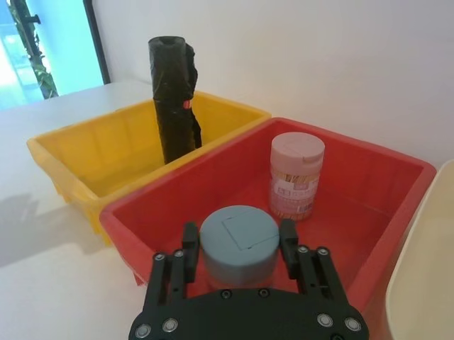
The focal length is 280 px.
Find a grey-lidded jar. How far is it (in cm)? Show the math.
Position in the image: (238, 240)
Opposite edges: (201, 246), (278, 246)
Apparent size = 278 - 201 = 77 px
Real size ≈ 4.4 cm
Depth = focal length * real size / apparent size = 280 * 4.4 / 77 = 16.0 cm
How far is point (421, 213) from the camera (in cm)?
18.8
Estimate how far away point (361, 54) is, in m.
0.330
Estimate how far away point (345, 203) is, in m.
0.308
